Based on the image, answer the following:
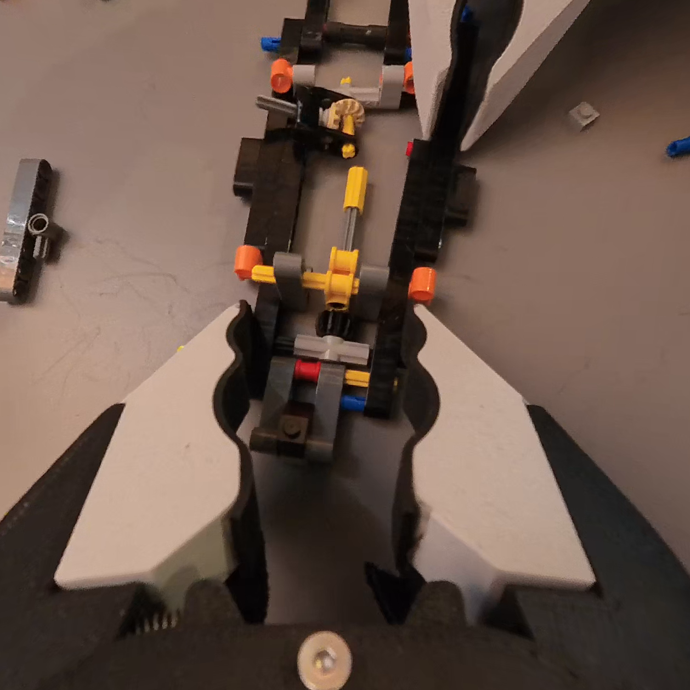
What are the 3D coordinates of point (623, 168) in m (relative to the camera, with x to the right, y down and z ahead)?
(0.103, -0.066, 0.171)

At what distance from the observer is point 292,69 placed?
0.162 m

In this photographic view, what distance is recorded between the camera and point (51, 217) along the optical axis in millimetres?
162

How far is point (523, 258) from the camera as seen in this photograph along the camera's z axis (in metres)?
0.161

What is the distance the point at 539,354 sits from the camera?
0.500 ft

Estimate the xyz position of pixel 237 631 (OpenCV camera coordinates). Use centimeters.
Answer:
(-1.3, 3.4, 5.1)

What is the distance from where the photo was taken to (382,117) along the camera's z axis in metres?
0.175

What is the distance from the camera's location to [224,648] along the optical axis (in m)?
0.049

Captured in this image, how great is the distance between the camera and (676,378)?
0.151 meters

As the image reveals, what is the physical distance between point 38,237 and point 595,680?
7.39 inches

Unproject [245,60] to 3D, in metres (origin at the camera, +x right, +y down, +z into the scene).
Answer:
(-0.041, -0.115, 0.180)

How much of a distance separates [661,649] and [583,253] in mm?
136

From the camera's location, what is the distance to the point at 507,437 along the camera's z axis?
85 mm

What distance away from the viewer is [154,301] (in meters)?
0.154
